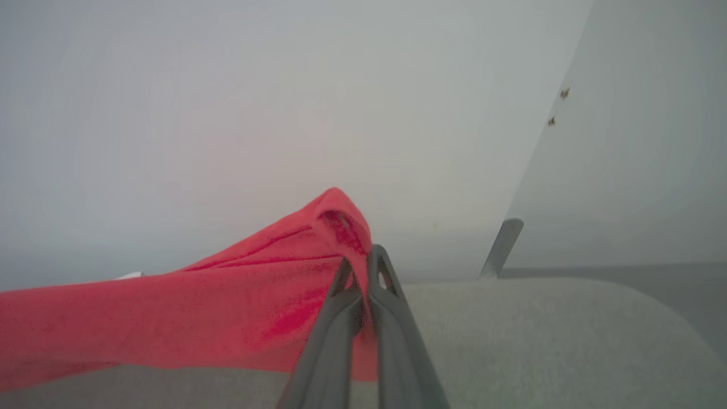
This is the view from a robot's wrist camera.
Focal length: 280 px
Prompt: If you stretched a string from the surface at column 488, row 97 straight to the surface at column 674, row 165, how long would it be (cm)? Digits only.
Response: 34.8

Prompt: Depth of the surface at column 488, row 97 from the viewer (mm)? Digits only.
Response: 312

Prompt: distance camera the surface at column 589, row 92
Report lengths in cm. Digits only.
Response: 33.8

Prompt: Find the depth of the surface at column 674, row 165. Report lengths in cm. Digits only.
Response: 40.3

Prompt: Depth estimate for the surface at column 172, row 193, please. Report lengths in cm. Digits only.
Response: 39.0

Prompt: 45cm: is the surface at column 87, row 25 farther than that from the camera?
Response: No

